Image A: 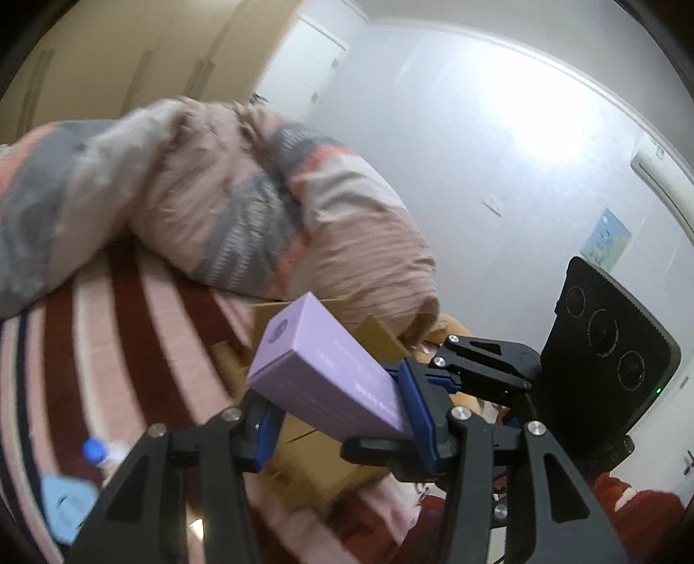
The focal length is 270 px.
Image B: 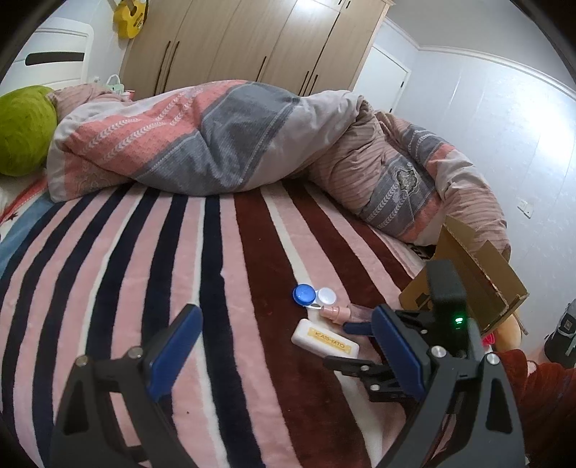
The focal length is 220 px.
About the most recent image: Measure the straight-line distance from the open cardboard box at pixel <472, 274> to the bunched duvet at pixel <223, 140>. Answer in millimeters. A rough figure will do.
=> 523 mm
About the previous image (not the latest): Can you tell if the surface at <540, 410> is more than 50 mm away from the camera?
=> yes
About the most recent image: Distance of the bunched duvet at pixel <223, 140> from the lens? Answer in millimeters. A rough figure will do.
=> 440 mm
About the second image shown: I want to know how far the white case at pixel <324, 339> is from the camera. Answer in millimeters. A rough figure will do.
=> 243 mm
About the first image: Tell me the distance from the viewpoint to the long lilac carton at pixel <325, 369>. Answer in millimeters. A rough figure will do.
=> 81 mm
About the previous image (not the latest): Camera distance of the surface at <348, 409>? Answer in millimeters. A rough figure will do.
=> 86 mm
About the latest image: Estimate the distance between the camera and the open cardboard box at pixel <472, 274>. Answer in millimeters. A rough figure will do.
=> 216 mm
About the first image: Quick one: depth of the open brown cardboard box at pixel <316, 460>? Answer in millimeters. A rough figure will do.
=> 274 mm
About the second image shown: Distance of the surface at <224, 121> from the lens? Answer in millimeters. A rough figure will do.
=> 442 mm
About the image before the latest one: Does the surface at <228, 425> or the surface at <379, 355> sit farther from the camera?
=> the surface at <379, 355>
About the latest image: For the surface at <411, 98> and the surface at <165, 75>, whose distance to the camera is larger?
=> the surface at <411, 98>
